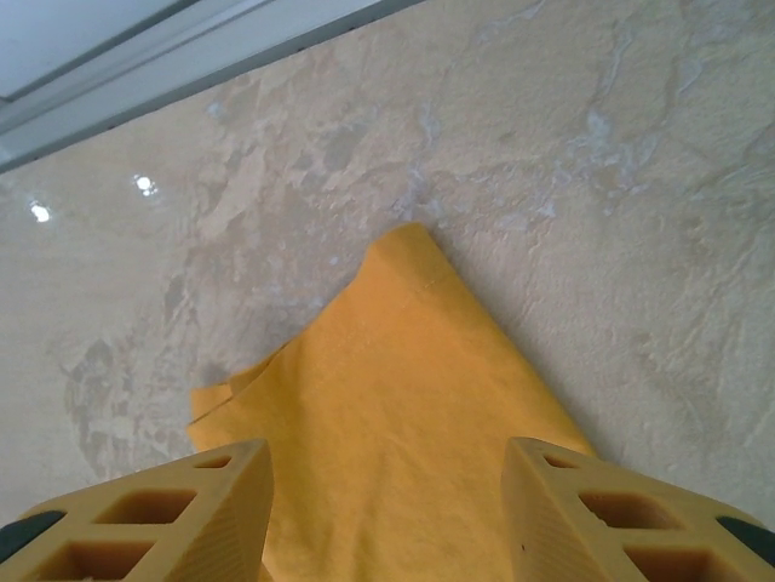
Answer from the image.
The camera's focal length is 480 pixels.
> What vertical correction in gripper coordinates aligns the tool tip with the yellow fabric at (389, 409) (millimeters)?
down: 44
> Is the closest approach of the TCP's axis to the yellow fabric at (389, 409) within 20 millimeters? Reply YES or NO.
NO
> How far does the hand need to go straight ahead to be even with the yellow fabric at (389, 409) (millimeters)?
65
